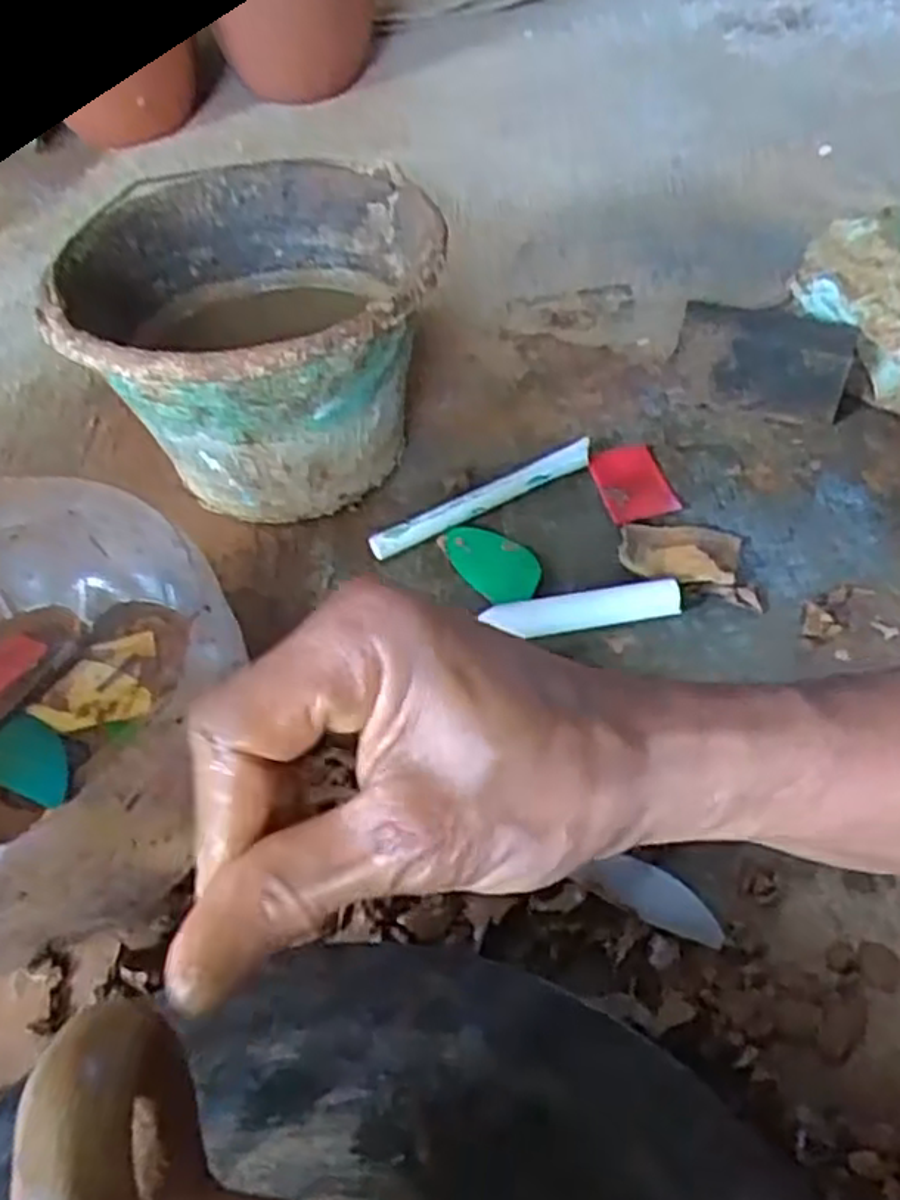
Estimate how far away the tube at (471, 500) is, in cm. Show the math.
Edge pixels: (371, 552), (590, 451)
Actual size ≈ 16.6 cm
Size in the image = √((590 − 371)² + (552 − 451)²) = 241 px
Focal length ≈ 940 px
Distance from the camera = focal length × actual size ÷ size in the image = 940 × 16.6 ÷ 241 = 64.7 cm
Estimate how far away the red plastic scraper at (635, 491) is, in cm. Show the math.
Edge pixels: (617, 446), (649, 520)
Actual size ≈ 5.6 cm
Size in the image = √((649 − 617)² + (520 − 446)²) = 81 px
Distance from the camera = focal length × actual size ÷ size in the image = 940 × 5.6 ÷ 81 = 65.0 cm
